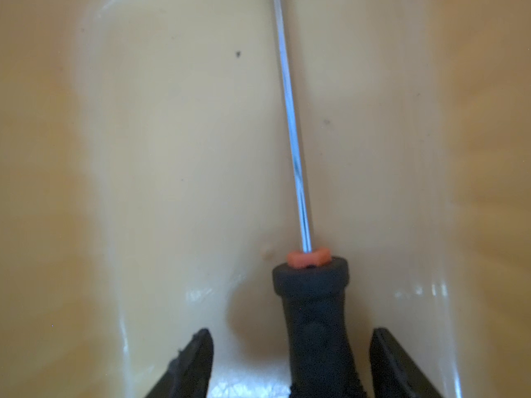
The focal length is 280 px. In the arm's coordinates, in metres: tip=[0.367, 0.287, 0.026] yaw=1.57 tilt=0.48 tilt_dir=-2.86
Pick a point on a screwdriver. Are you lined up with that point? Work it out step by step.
Screwdriver: pixel (311, 310)
Spot straight below the gripper: (290, 339)
Gap right in the picture ≈ 0.007 m
Gap up in the picture ≈ 0.011 m
Picture right, in the arm's axes = (cos(yaw), sin(yaw)) = (cos(1.57), sin(1.57)) = (0.001, 1.000)
Picture up, in the arm's axes = (-sin(yaw), cos(yaw)) = (-1.000, 0.001)
Move = gap right × picture right + gap up × picture up = 0.007 × (0.001, 1.000) + 0.011 × (-1.000, 0.001) = (-0.011, 0.007) m
Goal = tip + move = (0.367, 0.287) + (-0.011, 0.007) = (0.356, 0.294) m
Length of the move = √((-0.011)² + 0.007²) = 0.013 m
Lined up (within 0.02 m)? 0.013 < 0.02, so yes
